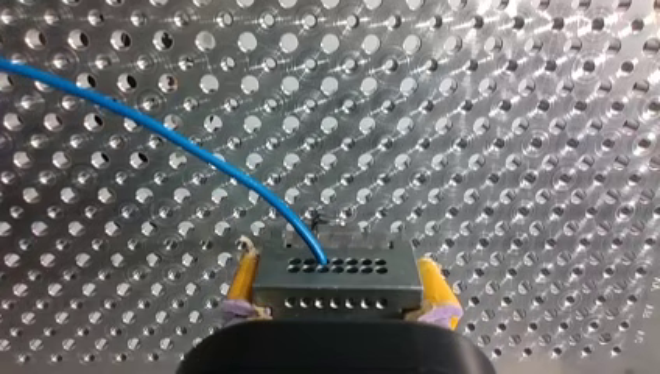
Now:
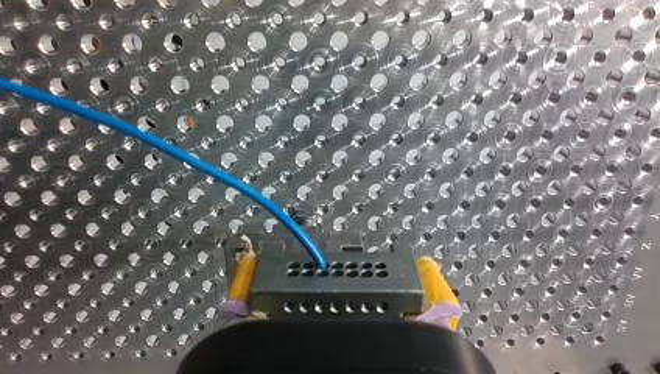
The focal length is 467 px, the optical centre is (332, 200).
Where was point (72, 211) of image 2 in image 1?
[91, 209]
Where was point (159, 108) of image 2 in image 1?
[187, 106]
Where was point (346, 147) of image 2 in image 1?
[372, 150]
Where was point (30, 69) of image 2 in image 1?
[58, 63]
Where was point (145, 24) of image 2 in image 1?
[177, 21]
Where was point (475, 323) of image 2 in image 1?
[494, 332]
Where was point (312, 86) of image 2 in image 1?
[341, 88]
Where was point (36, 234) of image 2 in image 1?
[53, 232]
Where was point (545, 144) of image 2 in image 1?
[571, 152]
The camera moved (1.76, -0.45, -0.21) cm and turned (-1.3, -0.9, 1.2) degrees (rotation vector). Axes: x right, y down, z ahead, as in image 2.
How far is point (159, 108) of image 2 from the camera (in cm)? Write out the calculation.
In image 1: (187, 106)
Lens distortion: small
Without the rotation = (187, 106) rotated by (1.3, 0.9, -1.2) degrees = (192, 98)
Disparity in x = 192 - 159 = 33 px
Pixels from centre = 192 - 332 = -140 px
Depth = (focal length * move right - pixels from centre * move ahead) / disparity = (467 * 1.76 - (-140) * (-0.21)) / 33 = (821.92 - 29.4) / 33 = 792.52 / 33 = 24.0 cm
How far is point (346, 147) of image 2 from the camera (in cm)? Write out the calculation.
In image 1: (372, 150)
Lens distortion: small
Without the rotation = (372, 150) rotated by (1.3, 0.9, -1.2) degrees = (378, 138)
Disparity in x = 378 - 346 = 32 px
Pixels from centre = 378 - 332 = 46 px
Depth = (focal length * move right - pixels from centre * move ahead) / disparity = (467 * 1.76 - 46 * (-0.21)) / 32 = (821.92 - (-9.66)) / 32 = 831.58 / 32 = 26.0 cm
